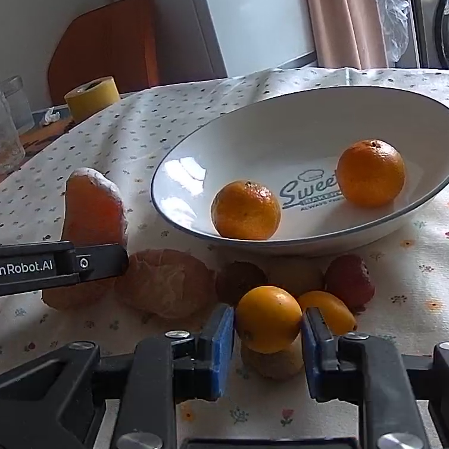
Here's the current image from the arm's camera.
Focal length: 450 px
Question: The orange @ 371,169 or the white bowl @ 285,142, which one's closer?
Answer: the orange

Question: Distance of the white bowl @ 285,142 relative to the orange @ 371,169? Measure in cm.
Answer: It comes to 11.7 centimeters.

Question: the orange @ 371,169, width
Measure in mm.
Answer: Approximately 41 millimeters.

